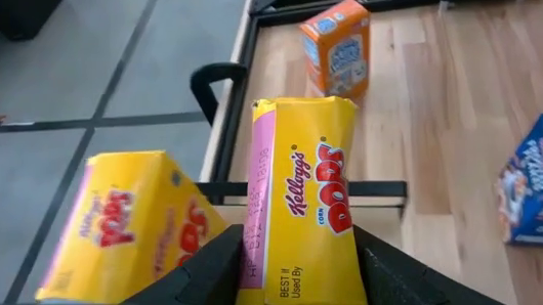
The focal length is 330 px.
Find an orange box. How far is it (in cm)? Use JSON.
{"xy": [336, 31], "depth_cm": 38.7}
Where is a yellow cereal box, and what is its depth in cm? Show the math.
Location: (144, 219)
Opposite edges: (42, 284), (182, 174)
Span in pixels = √((182 − 42)² + (284 − 174)²) = 178 px
Physical span ≈ 7.2 cm
Distance from the camera = focal length × physical span ÷ span in pixels = 330 × 7.2 ÷ 178 = 13.3 cm
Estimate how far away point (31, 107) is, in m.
2.282
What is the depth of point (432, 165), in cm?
40.4
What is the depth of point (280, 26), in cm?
61.4
